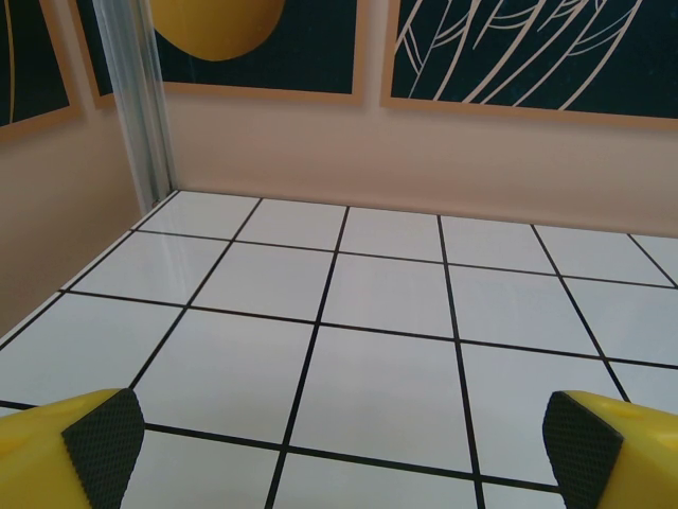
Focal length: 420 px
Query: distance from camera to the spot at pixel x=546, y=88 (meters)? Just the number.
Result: 0.421
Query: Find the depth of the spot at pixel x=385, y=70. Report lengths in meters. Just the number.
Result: 0.435
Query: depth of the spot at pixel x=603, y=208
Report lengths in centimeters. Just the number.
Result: 47.3
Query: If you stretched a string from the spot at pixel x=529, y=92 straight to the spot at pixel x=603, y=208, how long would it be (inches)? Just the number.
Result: 6.4
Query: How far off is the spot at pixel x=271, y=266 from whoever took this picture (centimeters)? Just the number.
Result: 36.5
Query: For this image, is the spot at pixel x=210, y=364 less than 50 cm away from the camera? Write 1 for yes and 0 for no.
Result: 1
